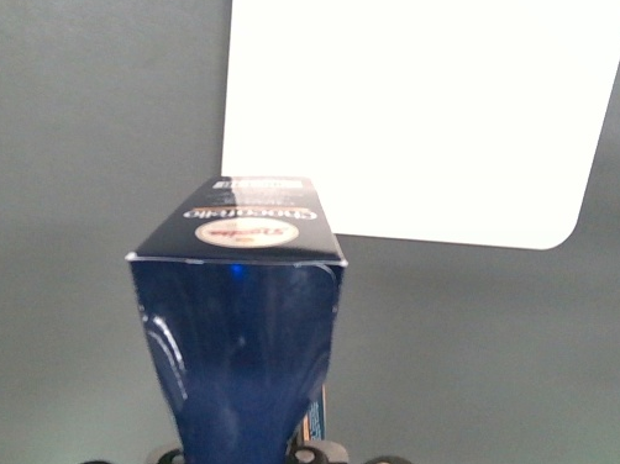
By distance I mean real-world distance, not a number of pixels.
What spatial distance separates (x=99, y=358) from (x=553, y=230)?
0.482m

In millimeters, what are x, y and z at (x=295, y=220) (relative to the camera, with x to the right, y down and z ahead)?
(-3, -2, 104)

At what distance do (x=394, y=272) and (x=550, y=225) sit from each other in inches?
6.44

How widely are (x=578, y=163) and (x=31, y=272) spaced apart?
53.9 centimetres

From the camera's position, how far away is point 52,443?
492 millimetres

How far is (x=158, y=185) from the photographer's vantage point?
43.7cm

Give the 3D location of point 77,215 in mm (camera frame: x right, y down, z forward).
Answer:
(-217, -16, 436)

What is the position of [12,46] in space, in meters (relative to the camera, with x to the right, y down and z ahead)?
(-0.248, -0.155, 0.394)

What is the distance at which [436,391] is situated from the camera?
1.746ft

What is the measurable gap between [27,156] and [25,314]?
0.511ft

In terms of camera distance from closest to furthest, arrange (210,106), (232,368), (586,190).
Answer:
(232,368) < (210,106) < (586,190)

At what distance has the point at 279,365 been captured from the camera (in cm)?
8.0

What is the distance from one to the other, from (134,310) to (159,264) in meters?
0.423

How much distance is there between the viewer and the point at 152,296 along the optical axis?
77 mm

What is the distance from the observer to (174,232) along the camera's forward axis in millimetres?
89

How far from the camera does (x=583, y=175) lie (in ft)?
1.593

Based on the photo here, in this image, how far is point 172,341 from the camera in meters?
0.078

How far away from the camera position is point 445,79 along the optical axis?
446 mm

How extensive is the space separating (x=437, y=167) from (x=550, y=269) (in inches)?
6.72

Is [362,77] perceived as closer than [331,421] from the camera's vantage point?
Yes

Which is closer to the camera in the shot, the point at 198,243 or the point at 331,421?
the point at 198,243

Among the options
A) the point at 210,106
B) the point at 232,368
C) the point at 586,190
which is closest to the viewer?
the point at 232,368

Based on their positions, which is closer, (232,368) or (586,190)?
(232,368)
